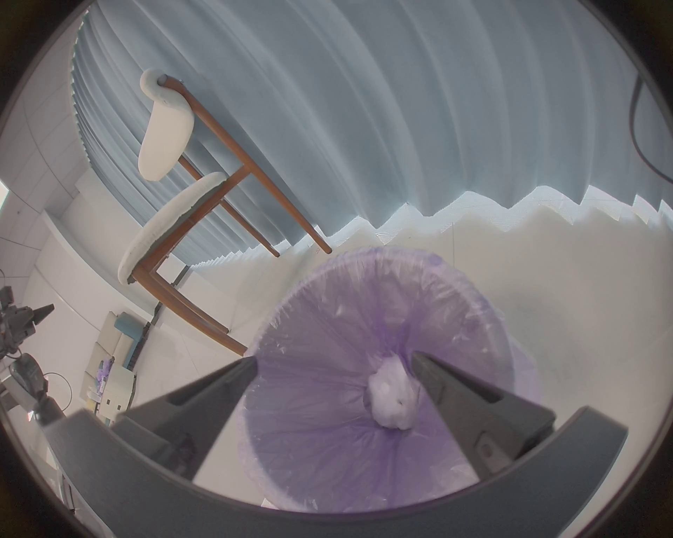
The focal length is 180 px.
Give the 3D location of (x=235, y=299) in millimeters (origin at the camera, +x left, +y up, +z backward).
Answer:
(509, -152, -841)

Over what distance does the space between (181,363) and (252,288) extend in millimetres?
696

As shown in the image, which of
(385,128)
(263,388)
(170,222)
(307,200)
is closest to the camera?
(263,388)

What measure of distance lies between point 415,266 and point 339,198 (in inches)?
20.70

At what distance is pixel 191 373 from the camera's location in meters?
0.658

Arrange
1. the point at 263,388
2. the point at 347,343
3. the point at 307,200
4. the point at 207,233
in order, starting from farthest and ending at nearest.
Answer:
the point at 207,233 > the point at 307,200 > the point at 347,343 > the point at 263,388

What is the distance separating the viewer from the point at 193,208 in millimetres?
327

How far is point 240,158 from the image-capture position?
15.63 inches

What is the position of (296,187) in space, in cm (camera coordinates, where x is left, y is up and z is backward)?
(12.4, 26.3, -54.2)

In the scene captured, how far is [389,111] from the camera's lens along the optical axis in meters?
0.276

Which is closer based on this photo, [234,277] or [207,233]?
[234,277]

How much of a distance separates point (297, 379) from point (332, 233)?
21.55 inches

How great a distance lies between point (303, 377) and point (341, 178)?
0.506 metres

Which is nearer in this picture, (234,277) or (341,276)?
(341,276)

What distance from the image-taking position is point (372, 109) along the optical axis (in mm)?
328

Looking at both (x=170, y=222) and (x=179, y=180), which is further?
(x=179, y=180)

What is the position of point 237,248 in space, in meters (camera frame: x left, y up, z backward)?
(0.707, 0.151, -1.199)

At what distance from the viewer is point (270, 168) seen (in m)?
0.500

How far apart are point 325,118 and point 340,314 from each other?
412 mm

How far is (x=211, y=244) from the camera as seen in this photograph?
1.339 metres

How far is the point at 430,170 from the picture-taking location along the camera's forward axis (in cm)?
36.2

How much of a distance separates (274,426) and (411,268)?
0.679ft

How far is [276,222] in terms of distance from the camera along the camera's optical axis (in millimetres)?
697
